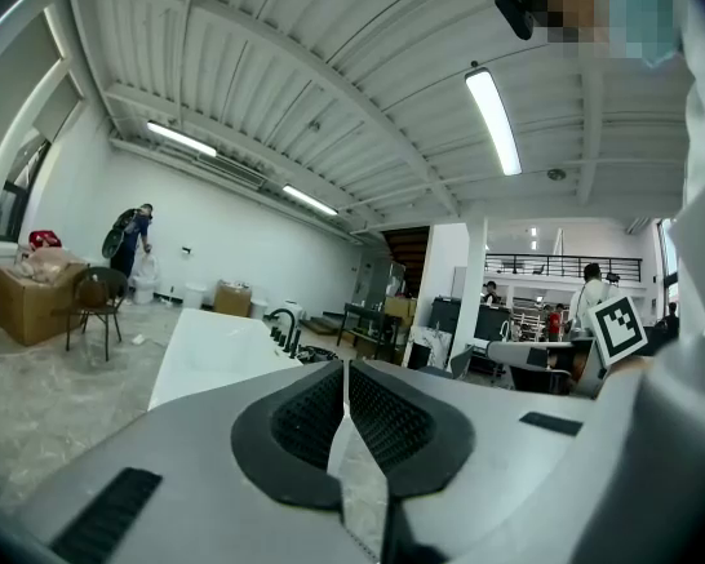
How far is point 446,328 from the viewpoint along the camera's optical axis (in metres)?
3.076

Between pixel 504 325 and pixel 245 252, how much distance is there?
476.7 centimetres

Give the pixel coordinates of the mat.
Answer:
(358,484)

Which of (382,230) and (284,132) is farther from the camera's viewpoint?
(382,230)

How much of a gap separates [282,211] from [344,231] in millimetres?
1725

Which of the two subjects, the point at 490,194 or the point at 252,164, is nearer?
the point at 490,194

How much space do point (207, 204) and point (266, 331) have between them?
3341mm

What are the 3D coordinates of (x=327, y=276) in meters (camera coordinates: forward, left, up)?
(5.341, 0.695, 0.139)

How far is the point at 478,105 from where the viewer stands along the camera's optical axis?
98.4 centimetres

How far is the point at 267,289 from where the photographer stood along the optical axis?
425.2cm

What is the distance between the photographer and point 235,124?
6.459 ft

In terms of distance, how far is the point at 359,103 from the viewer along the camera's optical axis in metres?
1.371

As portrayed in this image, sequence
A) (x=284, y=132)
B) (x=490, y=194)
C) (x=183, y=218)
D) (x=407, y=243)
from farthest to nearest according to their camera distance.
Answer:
(x=407, y=243) → (x=183, y=218) → (x=490, y=194) → (x=284, y=132)

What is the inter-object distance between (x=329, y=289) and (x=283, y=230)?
2064 mm

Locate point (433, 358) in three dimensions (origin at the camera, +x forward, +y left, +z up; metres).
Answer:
(2.377, -1.041, -0.996)

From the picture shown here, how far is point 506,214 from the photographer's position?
2411 millimetres

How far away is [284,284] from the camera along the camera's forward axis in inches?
177.88

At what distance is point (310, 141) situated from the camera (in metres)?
2.254

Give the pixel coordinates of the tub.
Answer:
(209, 350)
